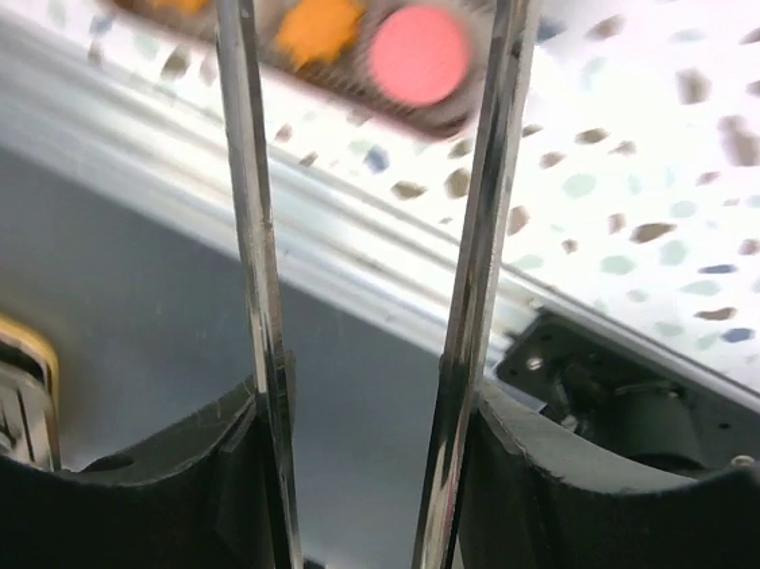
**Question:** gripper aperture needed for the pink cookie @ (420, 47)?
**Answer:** 4.8cm

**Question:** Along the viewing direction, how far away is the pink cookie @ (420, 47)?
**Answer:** 24.5cm

